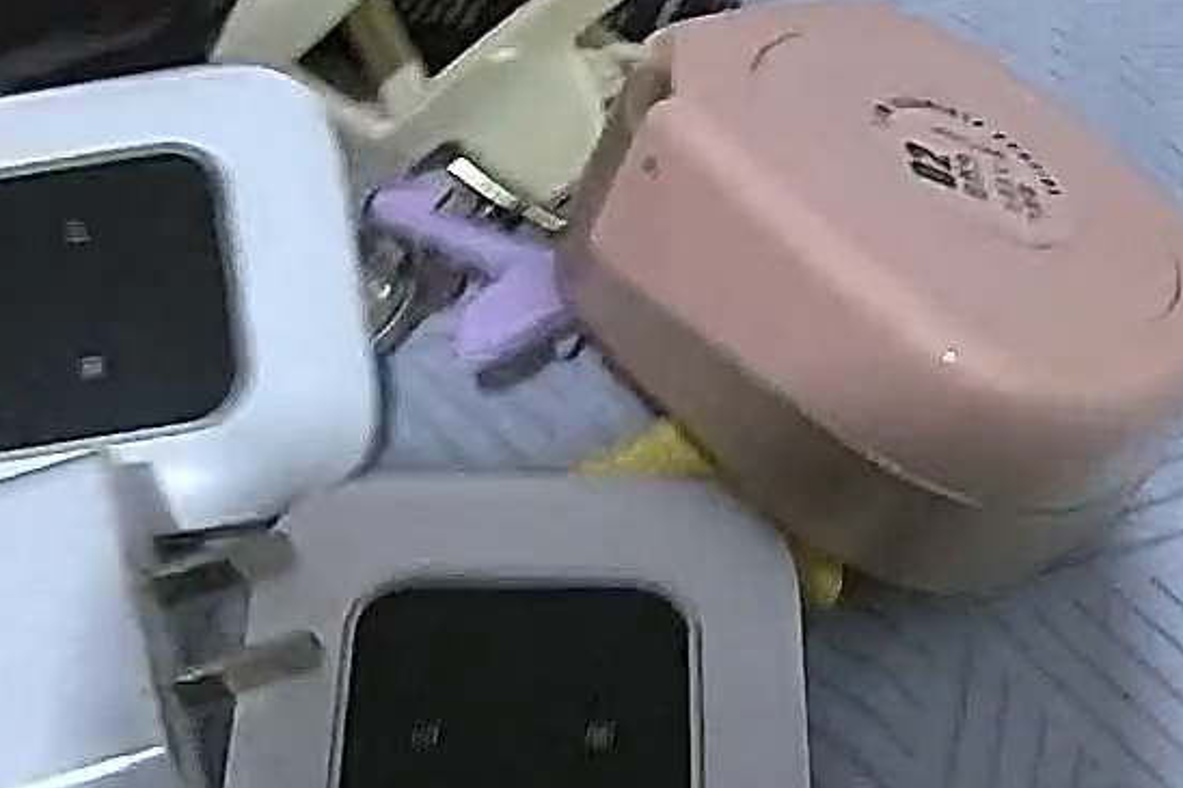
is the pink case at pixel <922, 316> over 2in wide Yes.
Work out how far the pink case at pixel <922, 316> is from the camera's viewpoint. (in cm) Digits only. 14.4
